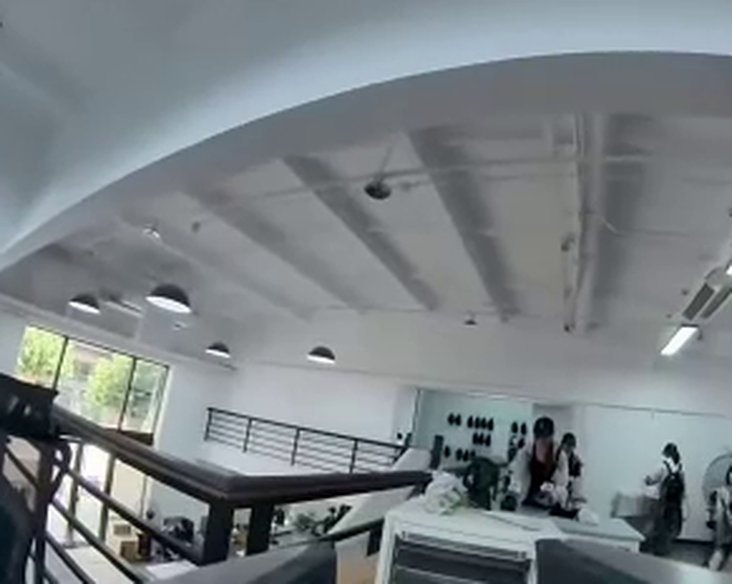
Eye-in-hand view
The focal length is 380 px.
Input: camera to the spot at pixel (587, 386) longer than camera to the spot at pixel (627, 21)?
Output: Yes.
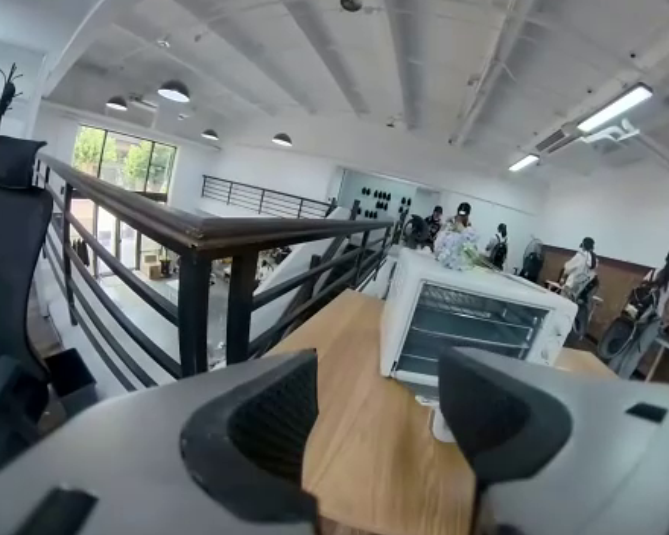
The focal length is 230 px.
Input: camera to the spot at pixel (554, 274) longer than camera to the spot at pixel (356, 52)?
Output: Yes.
